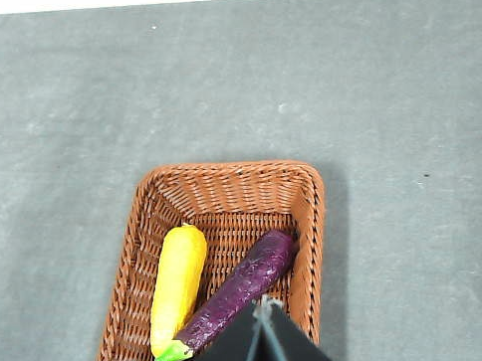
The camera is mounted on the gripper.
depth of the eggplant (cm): 42.4
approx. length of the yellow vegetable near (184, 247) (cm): 12.2
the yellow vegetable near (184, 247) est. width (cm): 3.9
